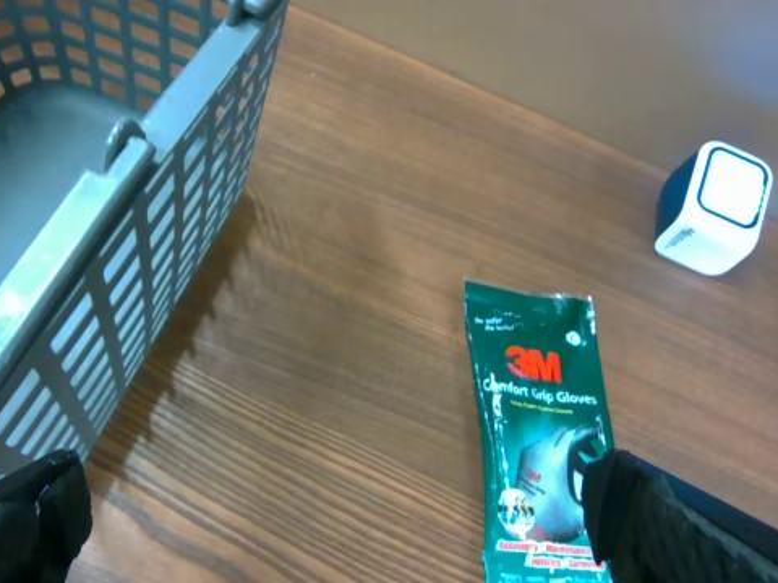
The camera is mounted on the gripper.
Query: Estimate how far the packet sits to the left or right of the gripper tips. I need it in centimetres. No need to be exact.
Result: right 17 centimeters
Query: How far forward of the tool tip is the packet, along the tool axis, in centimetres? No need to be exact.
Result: approx. 29 centimeters
